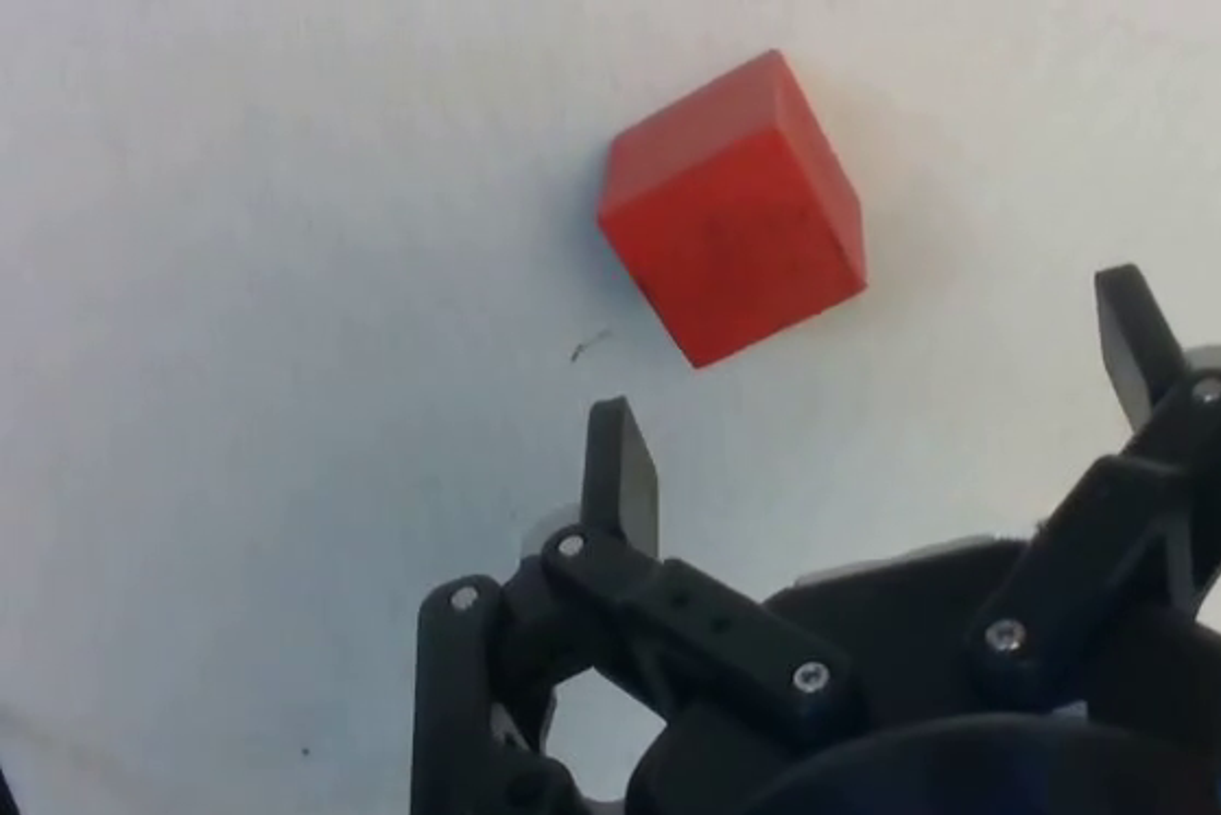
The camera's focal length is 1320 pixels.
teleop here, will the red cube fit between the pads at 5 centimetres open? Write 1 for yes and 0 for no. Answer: 0
